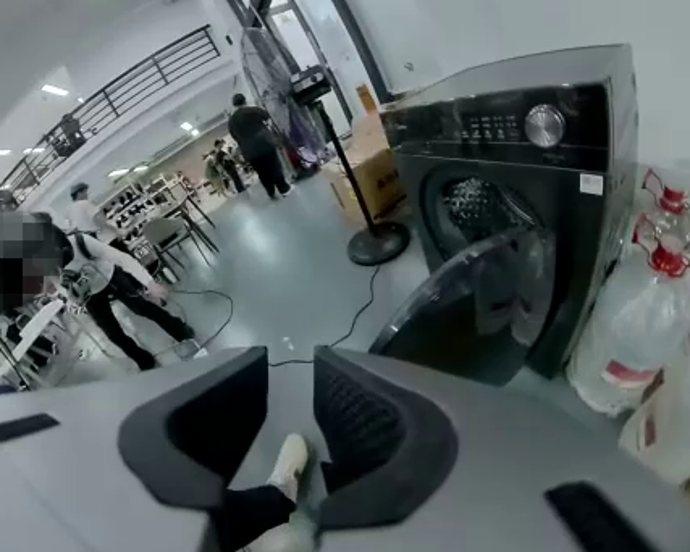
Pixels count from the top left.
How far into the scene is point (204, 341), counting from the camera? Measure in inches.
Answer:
Depth: 61.5 in.
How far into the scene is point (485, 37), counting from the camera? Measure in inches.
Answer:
Depth: 28.6 in.
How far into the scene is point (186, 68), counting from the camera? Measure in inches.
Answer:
Depth: 123.7 in.
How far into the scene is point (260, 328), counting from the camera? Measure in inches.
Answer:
Depth: 58.4 in.
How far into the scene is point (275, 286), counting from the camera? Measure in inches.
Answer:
Depth: 69.1 in.
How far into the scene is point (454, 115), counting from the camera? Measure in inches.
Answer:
Depth: 17.3 in.
